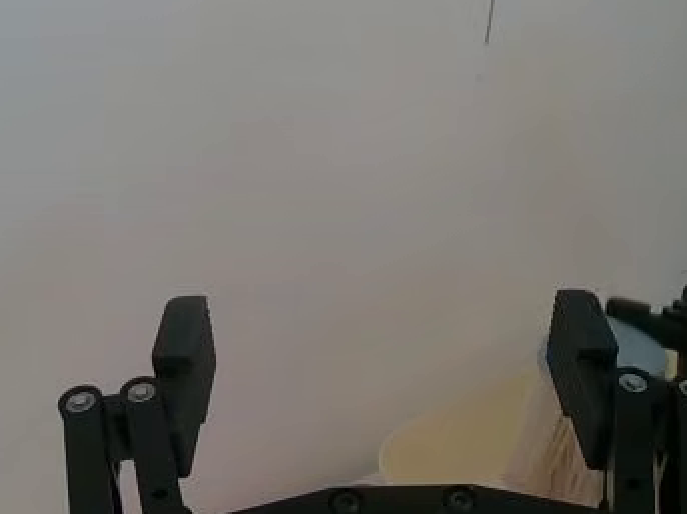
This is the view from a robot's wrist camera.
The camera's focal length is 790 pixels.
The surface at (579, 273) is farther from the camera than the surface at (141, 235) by 26.1 cm.
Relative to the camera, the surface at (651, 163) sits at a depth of 73.5 cm.
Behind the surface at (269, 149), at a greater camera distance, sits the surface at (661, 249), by 29.0 cm.
